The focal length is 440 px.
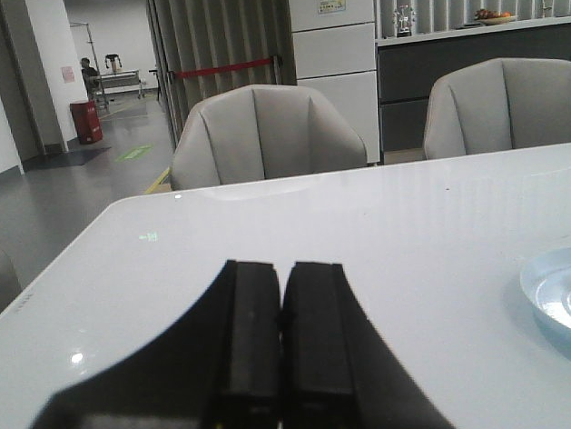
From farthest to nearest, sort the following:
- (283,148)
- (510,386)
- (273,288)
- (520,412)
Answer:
(283,148) > (510,386) > (520,412) > (273,288)

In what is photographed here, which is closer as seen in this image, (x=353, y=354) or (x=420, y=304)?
(x=353, y=354)

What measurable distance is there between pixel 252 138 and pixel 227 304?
1109 millimetres

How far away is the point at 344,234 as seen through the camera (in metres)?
0.626

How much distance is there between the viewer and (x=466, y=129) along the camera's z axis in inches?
41.73

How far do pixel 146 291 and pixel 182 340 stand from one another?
0.495 m

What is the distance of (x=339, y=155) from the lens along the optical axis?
1.106m

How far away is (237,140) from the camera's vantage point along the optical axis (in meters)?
1.163

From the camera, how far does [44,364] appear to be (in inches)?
17.35

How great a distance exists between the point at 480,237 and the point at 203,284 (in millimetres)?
352

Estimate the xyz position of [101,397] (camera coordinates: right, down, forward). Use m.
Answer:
(-0.026, 0.026, 0.065)

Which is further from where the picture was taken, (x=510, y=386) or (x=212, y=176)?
(x=212, y=176)

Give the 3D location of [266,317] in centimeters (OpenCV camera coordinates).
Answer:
(-0.4, 2.2, 9.5)

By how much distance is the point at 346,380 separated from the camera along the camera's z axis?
0.246 feet

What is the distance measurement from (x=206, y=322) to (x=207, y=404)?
0.94 inches

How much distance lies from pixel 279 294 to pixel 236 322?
0.016 m

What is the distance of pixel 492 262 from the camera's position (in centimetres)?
51.1

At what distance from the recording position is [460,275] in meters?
0.494

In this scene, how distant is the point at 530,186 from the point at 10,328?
74.3 cm

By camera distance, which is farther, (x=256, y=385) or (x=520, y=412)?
(x=520, y=412)

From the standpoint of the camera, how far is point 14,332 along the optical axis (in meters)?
0.501

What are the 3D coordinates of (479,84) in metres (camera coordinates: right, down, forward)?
(0.470, -0.313, 1.072)

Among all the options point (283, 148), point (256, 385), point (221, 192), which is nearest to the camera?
point (256, 385)
